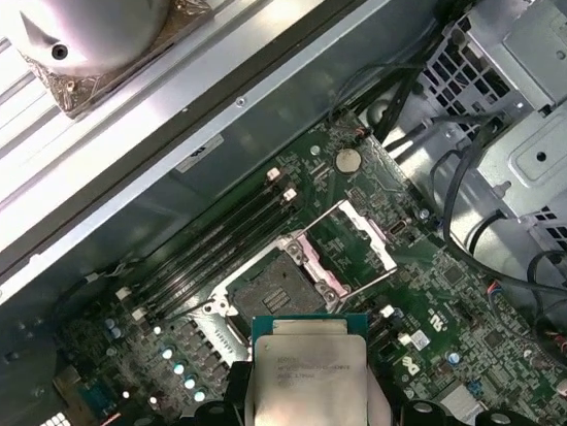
Could you estimate how far pixel (x=45, y=167) is from the camera? Round it. Maybe 0.36 m.
Given the socket seen at (x=274, y=290) and the cpu cover seen at (x=375, y=238), return the one farther from the camera. It would be the socket.
For this image, determine the depth of pixel (x=26, y=401). Round it. Somewhere near 0.25 m.
the depth at pixel (x=439, y=325)? Round it. Around 0.32 m.
What's the distance to pixel (x=490, y=231) from the camera position? Round it. Its depth is about 0.34 m.
